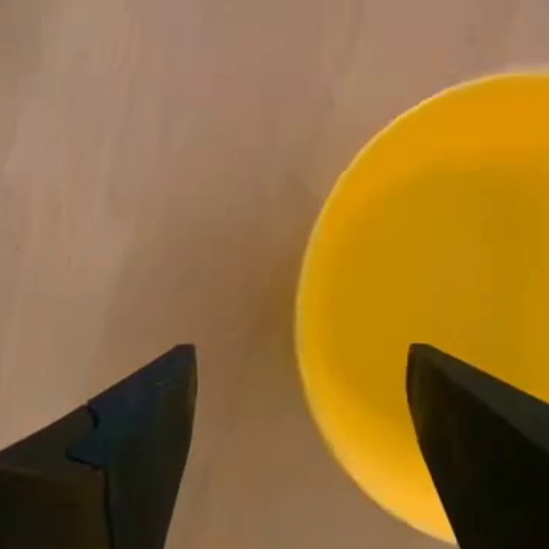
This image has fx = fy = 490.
Q1. Must the end effector translate rightward to align with the yellow mini bowl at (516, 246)? (Y/N)
A1. Y

Q2. How far ahead of your fingertips is the yellow mini bowl, counting only the way the gripper faces (cm)? Use a full sentence.
A2. Along the tool axis, the yellow mini bowl sits beyond the tool tip by 5.2 cm.

Q3. How far up or down in the gripper frame must the TCP shift to be aligned with the yellow mini bowl (cm)? Use a full sentence.
A3. Seen from the wrist camera, the yellow mini bowl sits off the gripper axis vertically, at 1.2 cm up.

